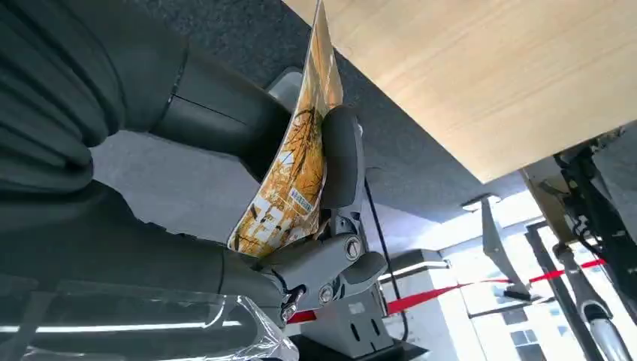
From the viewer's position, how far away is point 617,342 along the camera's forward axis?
1.348 metres

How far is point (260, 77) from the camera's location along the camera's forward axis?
119.3 centimetres

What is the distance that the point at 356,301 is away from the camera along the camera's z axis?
3.177ft

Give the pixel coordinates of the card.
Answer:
[293, 173]
